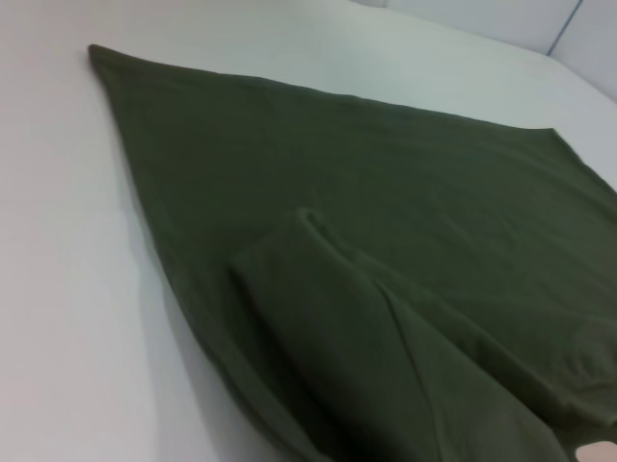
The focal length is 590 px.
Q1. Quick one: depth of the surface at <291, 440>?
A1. 23.3 centimetres

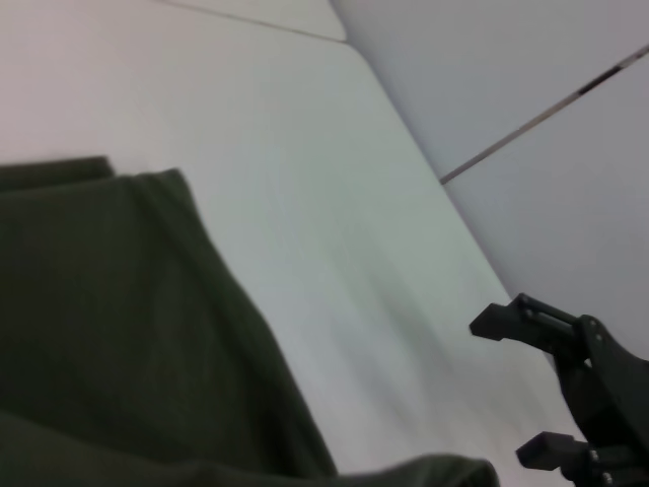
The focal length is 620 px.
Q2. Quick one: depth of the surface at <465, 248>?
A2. 60.7 centimetres

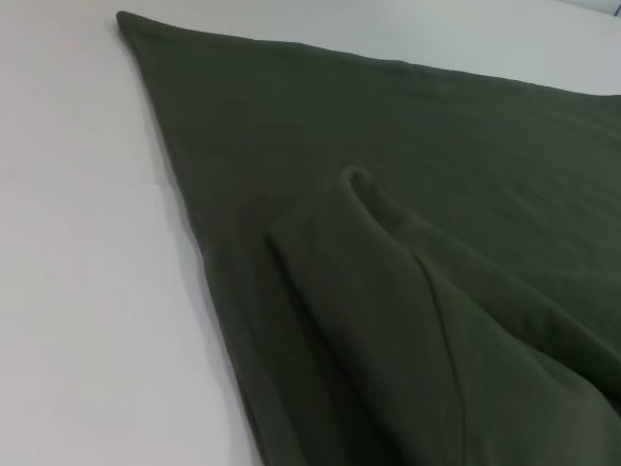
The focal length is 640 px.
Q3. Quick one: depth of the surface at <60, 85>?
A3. 36.2 centimetres

